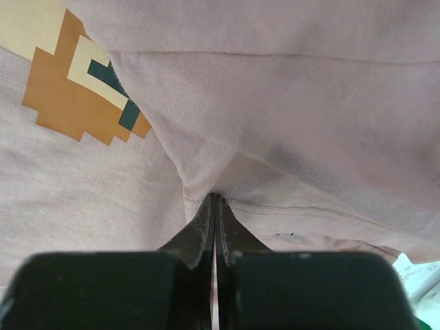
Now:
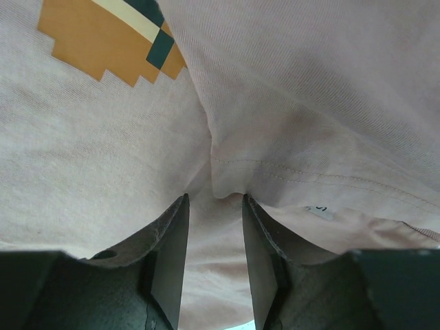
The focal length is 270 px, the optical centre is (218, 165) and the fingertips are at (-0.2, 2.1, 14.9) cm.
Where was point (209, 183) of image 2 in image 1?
[184, 219]
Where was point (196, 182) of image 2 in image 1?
[173, 219]
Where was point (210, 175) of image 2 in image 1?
[184, 212]
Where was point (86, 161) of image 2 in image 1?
[71, 208]
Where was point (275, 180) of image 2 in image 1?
[241, 214]
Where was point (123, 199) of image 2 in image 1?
[107, 239]
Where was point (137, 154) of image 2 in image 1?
[116, 200]
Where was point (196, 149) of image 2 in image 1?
[169, 192]
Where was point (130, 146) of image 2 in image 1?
[110, 193]
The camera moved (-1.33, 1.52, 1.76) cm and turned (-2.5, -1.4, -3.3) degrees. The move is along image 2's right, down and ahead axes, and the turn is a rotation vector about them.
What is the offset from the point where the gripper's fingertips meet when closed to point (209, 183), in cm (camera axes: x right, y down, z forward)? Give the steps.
Same point in image 1: (184, 219)
Lens distortion: small
Without the rotation = (184, 219) rotated by (2.5, 1.4, 3.3) degrees = (188, 205)
Shift in y = 205 − 183 = 22 px
Pixels from centre = 205 − 165 = 40 px
Depth = (focal length × move down − pixels from centre × move ahead) ÷ shift = (270 × 1.52 − 40 × 1.76) ÷ 22 = (410.4 − 70.4) ÷ 22 = 340 ÷ 22 = 15.5 cm
Right of the camera = (x − centre x) × depth ÷ focal length = (209 − 218) × 15.5 ÷ 270 = -0.5 cm
Down from the camera = (y − centre y) × depth ÷ focal length = (183 − 165) × 15.5 ÷ 270 = 1.0 cm
From the fingertips = (right, down, depth) − fingertips = (-0.5, 1.0, 15.5) − (-0.2, 2.1, 14.9) = (-0.3, -1.1, 0.6) cm
Is that point where the fingertips would close? maybe
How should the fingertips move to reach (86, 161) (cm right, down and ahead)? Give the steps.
Same point in image 1: (71, 208)
Lens distortion: small
Without the rotation = (71, 208) rotated by (2.5, 1.4, 3.3) degrees = (78, 187)
Shift in y = 187 − 161 = 26 px
Pixels from centre = 187 − 165 = 22 px
Depth = (focal length × move down − pixels from centre × move ahead) ÷ shift = (270 × 1.52 − 22 × 1.76) ÷ 26 = (410.4 − 38.72) ÷ 26 = 371.68 ÷ 26 = 14.3 cm
Right of the camera = (x − centre x) × depth ÷ focal length = (86 − 218) × 14.3 ÷ 270 = -7.0 cm
Down from the camera = (y − centre y) × depth ÷ focal length = (161 − 165) × 14.3 ÷ 270 = -0.2 cm
From the fingertips = (right, down, depth) − fingertips = (-7.0, -0.2, 14.3) − (-0.2, 2.1, 14.9) = (-6.8, -2.3, -0.6) cm
Is that point where the fingertips would close? no
